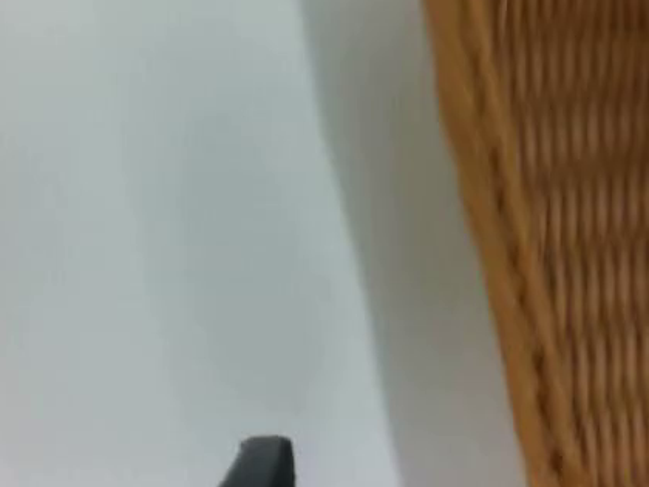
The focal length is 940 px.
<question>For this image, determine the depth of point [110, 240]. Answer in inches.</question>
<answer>about 12 inches</answer>
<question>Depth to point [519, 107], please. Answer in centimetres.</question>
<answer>about 32 centimetres</answer>
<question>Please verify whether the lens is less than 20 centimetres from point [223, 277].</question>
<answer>no</answer>
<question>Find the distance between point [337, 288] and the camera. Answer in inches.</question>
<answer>about 12 inches</answer>
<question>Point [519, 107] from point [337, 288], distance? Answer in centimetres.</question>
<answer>about 9 centimetres</answer>
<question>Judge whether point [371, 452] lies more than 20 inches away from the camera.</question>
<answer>no</answer>
